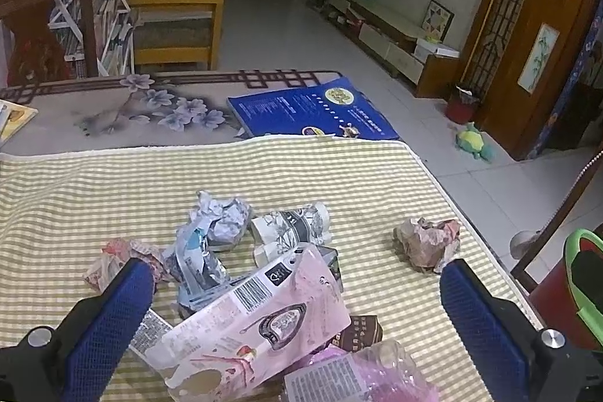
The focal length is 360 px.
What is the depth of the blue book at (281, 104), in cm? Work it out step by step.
True span ≈ 27.8 cm
Endpoints: (227, 104), (375, 106)
Span in the image = √((375 - 227)² + (106 - 104)²) = 148 px
Distance = focal length × true span / span in the image = 360 × 27.8 / 148 = 67.6 cm
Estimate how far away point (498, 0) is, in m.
2.087
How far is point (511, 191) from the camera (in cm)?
190.3
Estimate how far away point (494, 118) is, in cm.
232.1
